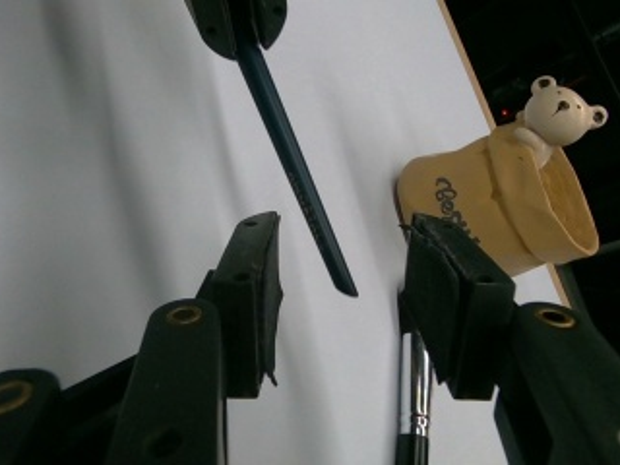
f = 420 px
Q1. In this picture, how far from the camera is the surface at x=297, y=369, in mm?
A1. Roughly 158 millimeters

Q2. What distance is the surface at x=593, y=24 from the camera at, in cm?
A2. Roughly 165.5 centimeters

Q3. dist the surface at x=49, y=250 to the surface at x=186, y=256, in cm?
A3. Roughly 4.1 centimeters

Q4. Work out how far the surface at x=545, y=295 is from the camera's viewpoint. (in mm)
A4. Roughly 361 millimeters

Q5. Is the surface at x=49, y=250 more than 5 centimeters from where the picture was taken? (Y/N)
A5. Y

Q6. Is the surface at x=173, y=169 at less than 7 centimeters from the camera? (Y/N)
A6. N

